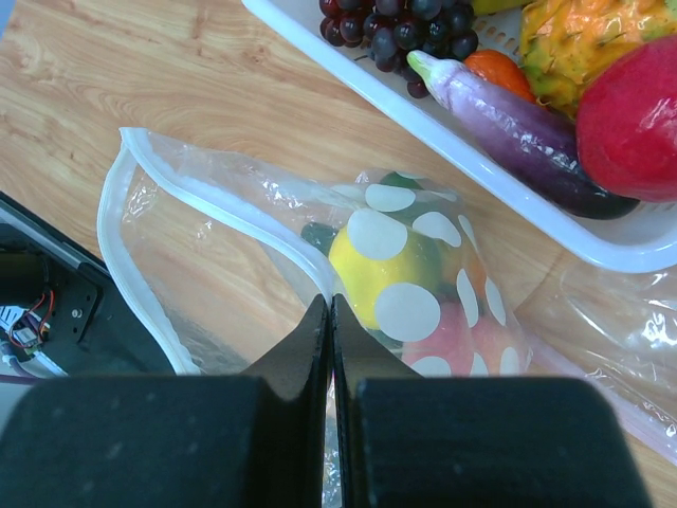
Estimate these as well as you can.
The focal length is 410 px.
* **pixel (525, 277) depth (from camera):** 31cm
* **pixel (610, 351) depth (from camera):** 29cm
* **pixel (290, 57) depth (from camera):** 40cm
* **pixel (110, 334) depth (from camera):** 45cm
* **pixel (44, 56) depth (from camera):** 53cm
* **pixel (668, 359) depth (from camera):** 28cm
